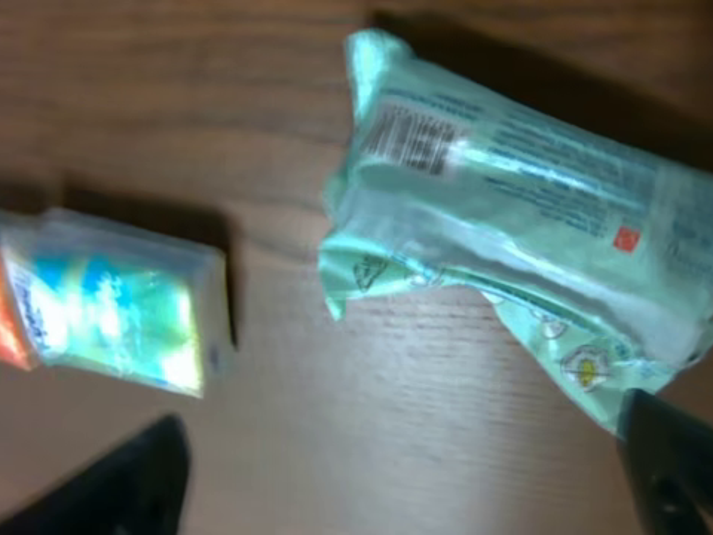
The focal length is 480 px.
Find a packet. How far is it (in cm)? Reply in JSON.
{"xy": [118, 284], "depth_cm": 16.3}
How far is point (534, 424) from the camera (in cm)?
18.7
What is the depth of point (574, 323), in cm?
12.4
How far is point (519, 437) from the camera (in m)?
0.192
